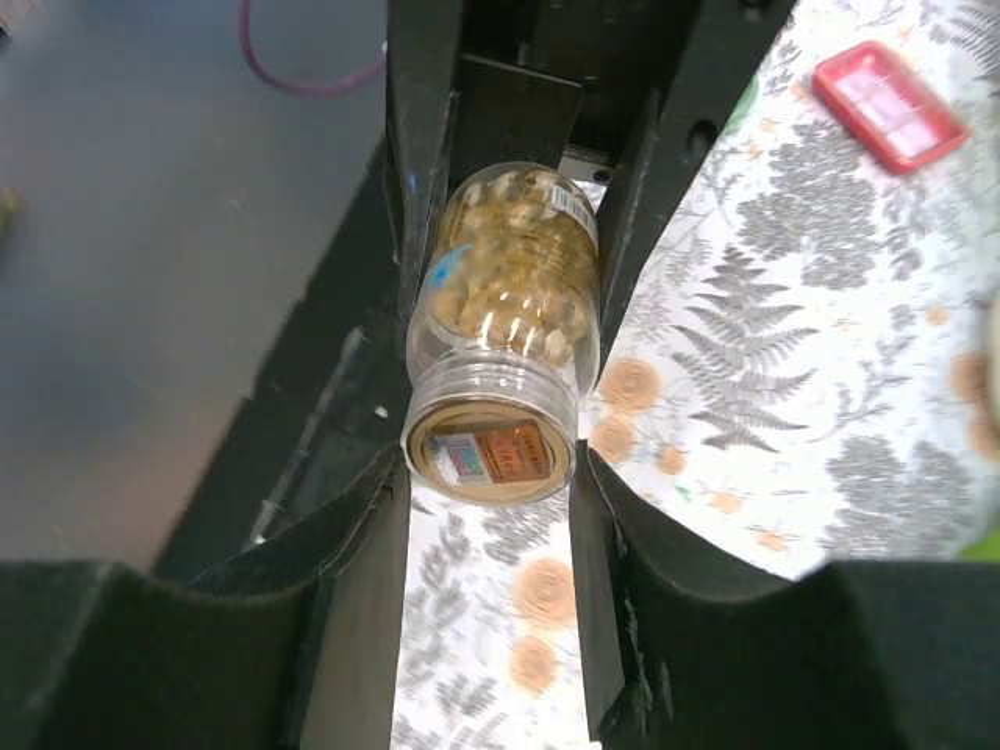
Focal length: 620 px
1. How much distance separates the camera from the jar?
about 13.7 centimeters
2. How broad is the jar?
about 4.7 centimeters
